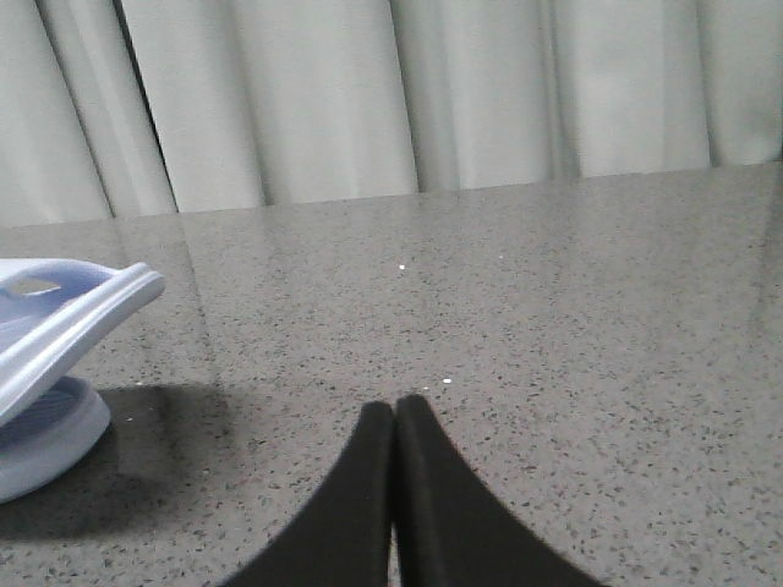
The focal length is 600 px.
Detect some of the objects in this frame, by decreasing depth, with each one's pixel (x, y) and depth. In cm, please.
white curtain: [108, 108], 62.7 cm
white plastic object: [59, 346], 19.1 cm

